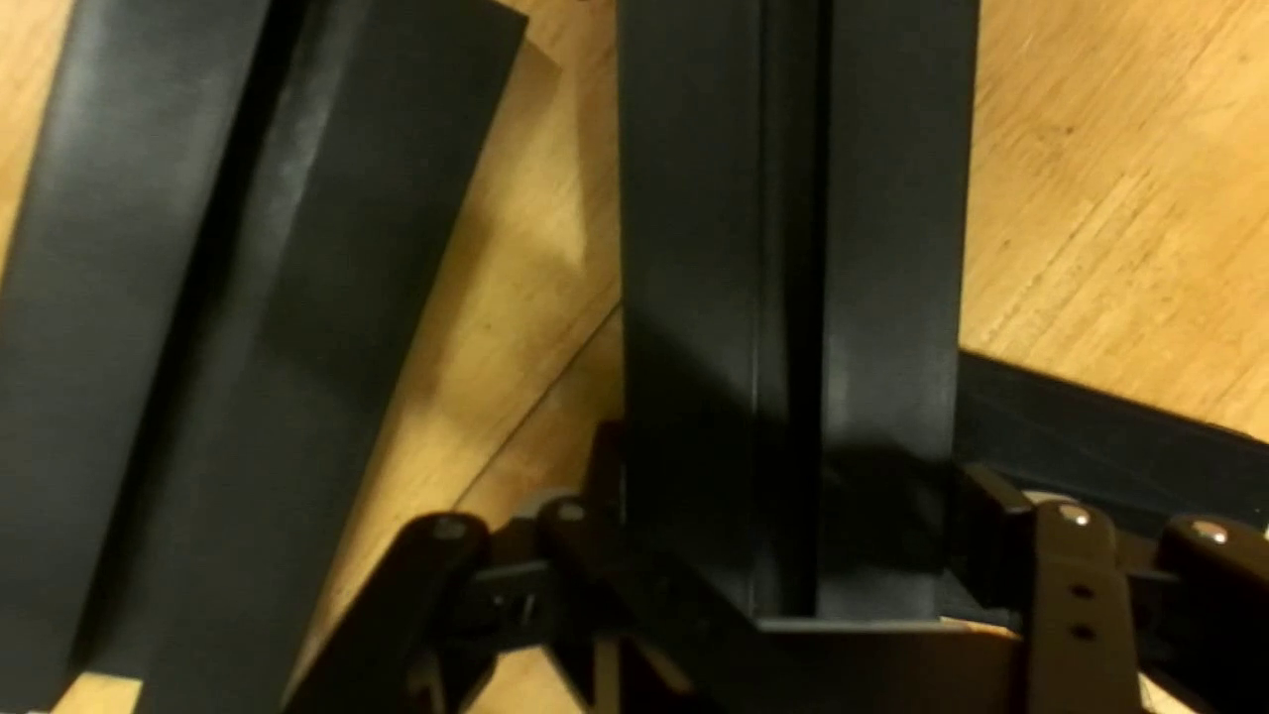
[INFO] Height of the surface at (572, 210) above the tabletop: 0 cm
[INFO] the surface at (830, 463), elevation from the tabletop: 3 cm
